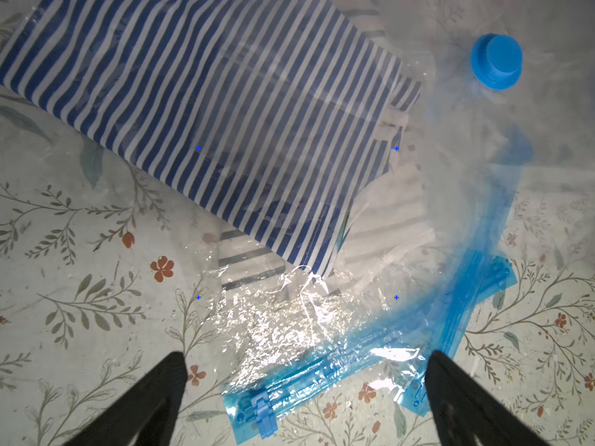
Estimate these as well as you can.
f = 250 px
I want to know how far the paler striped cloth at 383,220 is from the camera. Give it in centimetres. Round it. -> 23
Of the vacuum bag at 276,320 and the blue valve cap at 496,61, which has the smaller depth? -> vacuum bag
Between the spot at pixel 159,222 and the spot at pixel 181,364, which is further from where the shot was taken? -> spot at pixel 159,222
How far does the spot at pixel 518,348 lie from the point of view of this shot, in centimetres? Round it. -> 26
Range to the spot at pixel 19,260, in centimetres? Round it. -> 17
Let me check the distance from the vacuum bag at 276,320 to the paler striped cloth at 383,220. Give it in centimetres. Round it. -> 13
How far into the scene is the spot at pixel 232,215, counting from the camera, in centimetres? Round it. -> 20
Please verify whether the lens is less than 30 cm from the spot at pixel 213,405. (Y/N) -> Y
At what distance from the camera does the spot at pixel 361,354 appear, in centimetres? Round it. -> 22
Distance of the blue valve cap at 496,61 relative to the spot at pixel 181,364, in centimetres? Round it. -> 36
